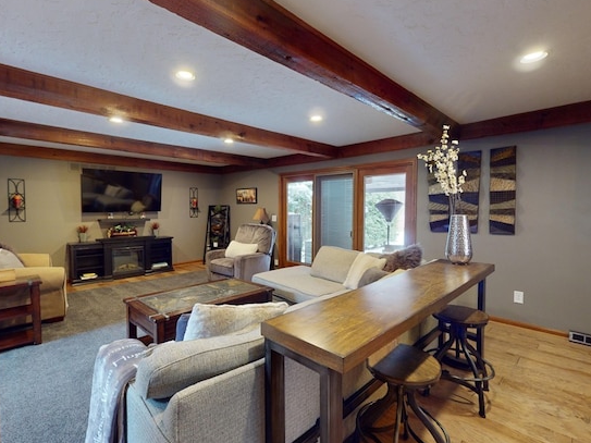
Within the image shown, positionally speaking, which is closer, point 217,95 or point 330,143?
point 217,95

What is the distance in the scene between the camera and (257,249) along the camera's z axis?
486 cm

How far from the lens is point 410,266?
8.91ft

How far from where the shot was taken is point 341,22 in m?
1.57

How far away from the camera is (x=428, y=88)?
98.2 inches

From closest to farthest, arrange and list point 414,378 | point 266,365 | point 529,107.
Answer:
point 266,365 → point 414,378 → point 529,107

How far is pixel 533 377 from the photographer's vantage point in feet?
7.93

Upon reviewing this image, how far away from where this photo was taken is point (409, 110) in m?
2.58

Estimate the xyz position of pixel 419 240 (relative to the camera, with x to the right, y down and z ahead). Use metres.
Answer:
(1.68, 0.25, 4.08)

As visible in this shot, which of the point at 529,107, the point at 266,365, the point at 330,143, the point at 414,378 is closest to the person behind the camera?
the point at 266,365

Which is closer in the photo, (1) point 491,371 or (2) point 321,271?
(1) point 491,371

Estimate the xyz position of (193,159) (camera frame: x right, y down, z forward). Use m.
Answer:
(-1.81, -1.09, 5.10)

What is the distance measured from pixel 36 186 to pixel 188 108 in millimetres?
3786

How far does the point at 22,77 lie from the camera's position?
2043 mm

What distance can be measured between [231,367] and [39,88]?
2494mm

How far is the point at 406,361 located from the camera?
4.77 feet

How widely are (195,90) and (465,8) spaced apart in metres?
1.98

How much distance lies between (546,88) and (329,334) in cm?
290

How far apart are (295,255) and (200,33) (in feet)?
15.1

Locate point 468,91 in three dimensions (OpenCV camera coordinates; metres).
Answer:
(1.48, -1.12, 2.58)

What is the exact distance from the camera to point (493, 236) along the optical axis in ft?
11.6

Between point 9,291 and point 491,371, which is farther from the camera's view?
point 9,291

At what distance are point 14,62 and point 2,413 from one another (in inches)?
90.4
